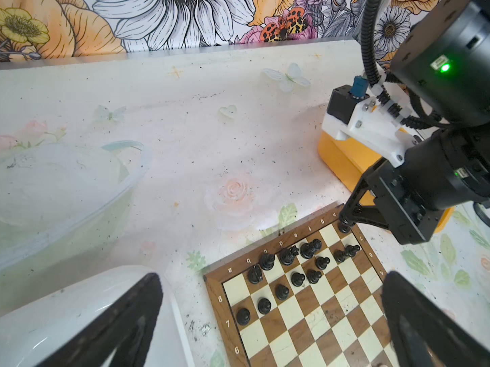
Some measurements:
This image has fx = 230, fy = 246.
is the black chessman at (309,248) close enough for the fingertips if they can only reach 15 centimeters?
A) Yes
B) No

B

As pictured, are the gripper fingers to the left or the right of the board at (325,327)?
A) left
B) right

A

Advancing 7.9 centimeters: do the gripper fingertips pass the board at (325,327)?
A) No
B) Yes

A

The black chessman at (309,248) won't move. To reach it, does the board at (325,327) go up or down in the image?
A) down
B) up

B

